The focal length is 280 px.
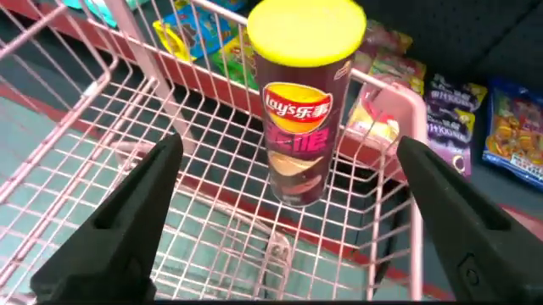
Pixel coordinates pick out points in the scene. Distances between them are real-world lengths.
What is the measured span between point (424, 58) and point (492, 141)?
23.6cm

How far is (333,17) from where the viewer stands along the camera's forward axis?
0.161 meters

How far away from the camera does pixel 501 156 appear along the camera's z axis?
1.591 ft

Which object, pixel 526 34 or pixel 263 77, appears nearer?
pixel 263 77

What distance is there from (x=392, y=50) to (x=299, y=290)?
2.330 ft

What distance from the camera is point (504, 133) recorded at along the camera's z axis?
1.678ft

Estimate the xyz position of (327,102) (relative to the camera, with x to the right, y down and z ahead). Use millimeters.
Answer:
(36, -35, 178)

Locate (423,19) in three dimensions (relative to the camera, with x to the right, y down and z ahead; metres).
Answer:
(0.308, -0.282, 0.556)

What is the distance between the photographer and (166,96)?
1.520 feet

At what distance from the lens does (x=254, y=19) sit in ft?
0.541

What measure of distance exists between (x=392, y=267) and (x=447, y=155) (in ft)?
1.520

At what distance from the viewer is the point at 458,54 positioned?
23.05 inches

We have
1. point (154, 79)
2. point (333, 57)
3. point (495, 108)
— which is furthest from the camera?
point (495, 108)

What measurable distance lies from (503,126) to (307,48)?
55.9cm

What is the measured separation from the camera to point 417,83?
553 millimetres

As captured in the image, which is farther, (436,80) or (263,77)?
(436,80)

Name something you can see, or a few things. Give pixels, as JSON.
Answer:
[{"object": "pink wire cart", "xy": [85, 169]}]

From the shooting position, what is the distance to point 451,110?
0.546 metres
